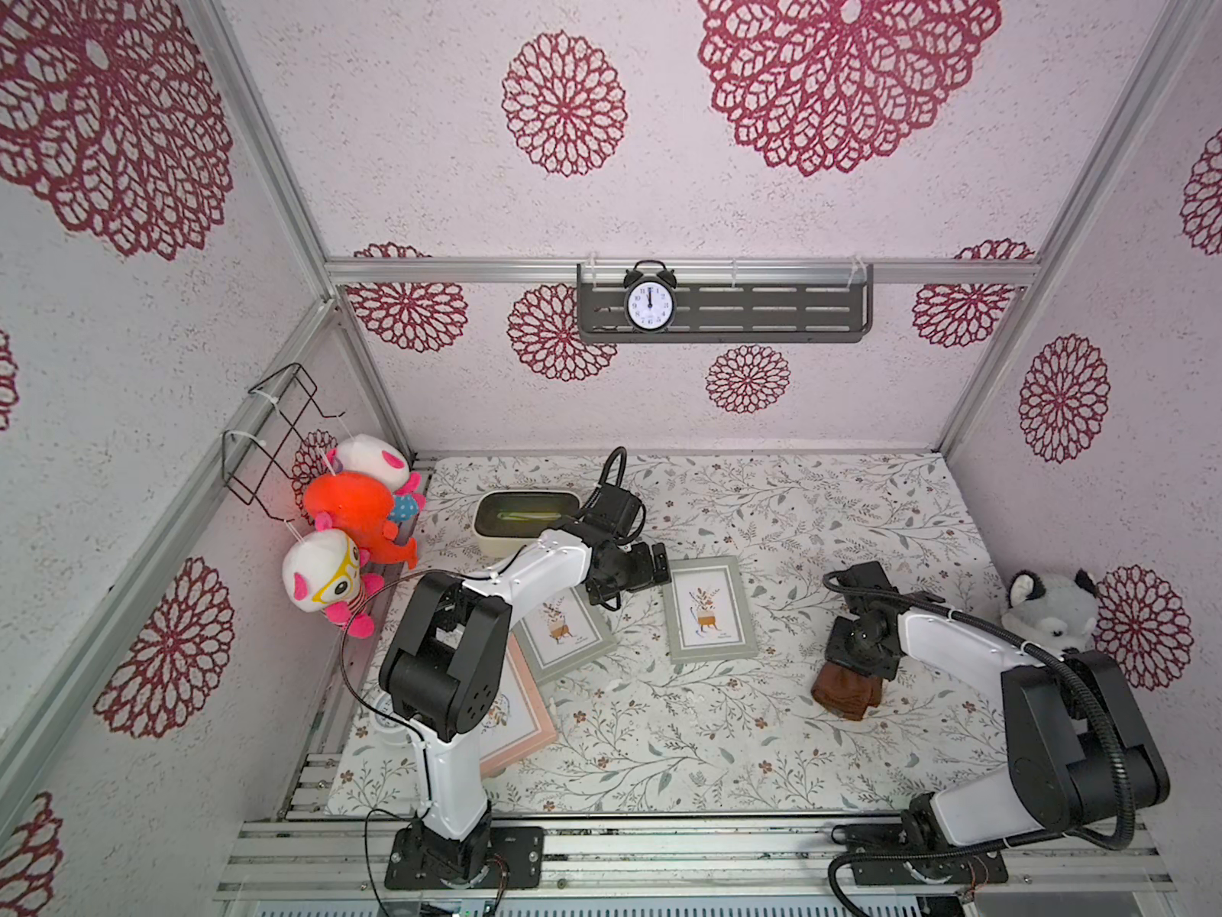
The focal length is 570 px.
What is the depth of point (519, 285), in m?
0.987
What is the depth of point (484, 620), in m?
0.503
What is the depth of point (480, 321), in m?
1.033
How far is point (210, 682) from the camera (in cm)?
73.2
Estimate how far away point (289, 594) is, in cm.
80.6
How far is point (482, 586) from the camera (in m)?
0.544
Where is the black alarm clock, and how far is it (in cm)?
(650, 286), 90.6 cm
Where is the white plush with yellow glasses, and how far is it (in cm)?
(323, 567), 81.8 cm
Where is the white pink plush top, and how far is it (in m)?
(376, 456), 0.961 m
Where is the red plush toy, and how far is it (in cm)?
(348, 502), 89.7 cm
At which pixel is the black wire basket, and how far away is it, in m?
(258, 458), 0.765 m
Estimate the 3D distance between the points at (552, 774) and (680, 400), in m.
0.743
